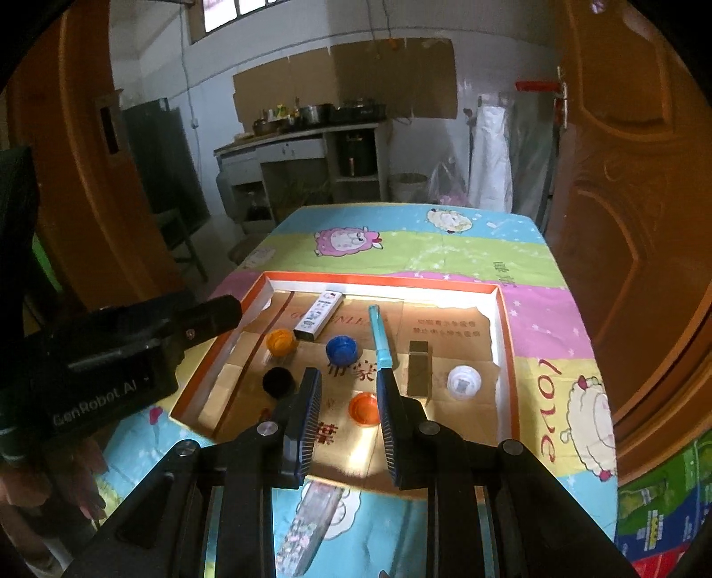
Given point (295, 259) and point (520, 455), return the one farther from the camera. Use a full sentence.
As for point (295, 259) and point (520, 455), the farther away is point (295, 259).

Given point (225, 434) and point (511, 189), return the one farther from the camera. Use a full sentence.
As for point (225, 434) and point (511, 189), the farther away is point (511, 189).

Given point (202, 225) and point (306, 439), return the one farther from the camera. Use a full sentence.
As for point (202, 225) and point (306, 439), the farther away is point (202, 225).

